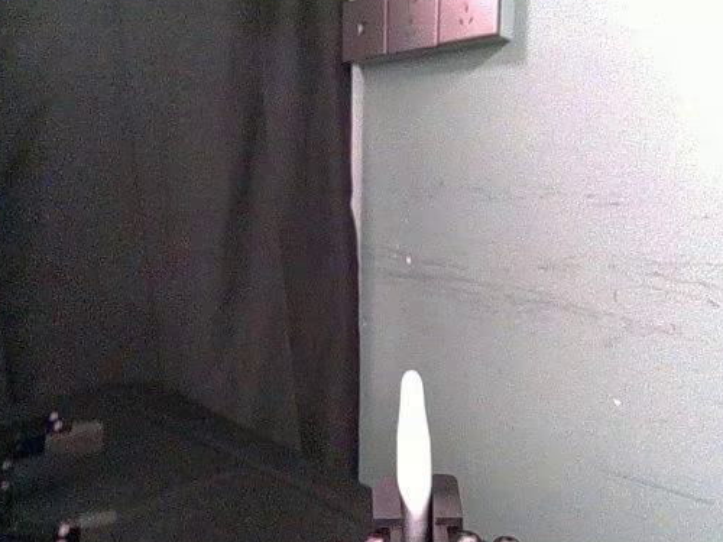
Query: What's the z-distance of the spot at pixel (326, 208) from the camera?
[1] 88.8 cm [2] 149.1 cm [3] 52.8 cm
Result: 1
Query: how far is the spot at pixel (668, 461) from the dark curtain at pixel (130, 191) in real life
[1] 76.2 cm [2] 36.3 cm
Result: 1
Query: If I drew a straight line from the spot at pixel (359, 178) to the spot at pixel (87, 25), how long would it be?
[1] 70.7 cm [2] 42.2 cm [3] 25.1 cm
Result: 2
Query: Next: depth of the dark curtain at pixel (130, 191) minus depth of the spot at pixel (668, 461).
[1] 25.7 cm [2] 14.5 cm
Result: 2
